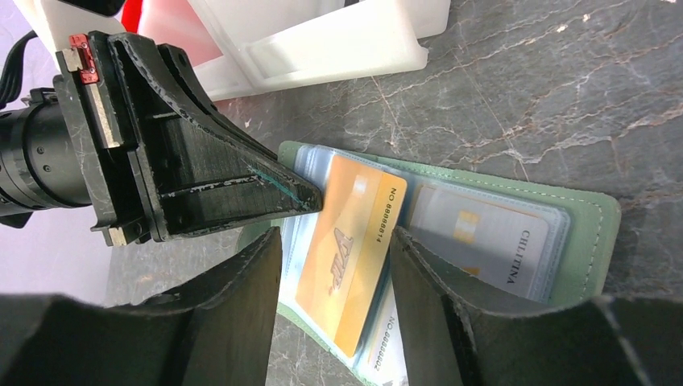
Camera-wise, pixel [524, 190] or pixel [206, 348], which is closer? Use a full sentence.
In this photo, of pixel [524, 190] and pixel [206, 348], the one closer to the camera is pixel [206, 348].

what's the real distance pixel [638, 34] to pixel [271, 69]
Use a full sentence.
The direct distance between pixel [638, 34] and pixel [271, 69] works out to 155 mm.

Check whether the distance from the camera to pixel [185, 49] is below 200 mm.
No

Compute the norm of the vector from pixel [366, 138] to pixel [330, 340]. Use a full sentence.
The actual distance between pixel [366, 138] and pixel [330, 340] is close to 103 mm.

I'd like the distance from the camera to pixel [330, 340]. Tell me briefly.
Pixel [330, 340] has a depth from the camera of 170 mm.

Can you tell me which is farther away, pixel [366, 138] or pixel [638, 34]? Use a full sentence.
Given pixel [366, 138] and pixel [638, 34], the farther one from the lens is pixel [366, 138].

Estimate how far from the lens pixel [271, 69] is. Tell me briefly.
The distance from the camera to pixel [271, 69] is 190 mm.

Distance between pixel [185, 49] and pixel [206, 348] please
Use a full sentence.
The real-world distance between pixel [185, 49] and pixel [206, 348] is approximately 285 mm.

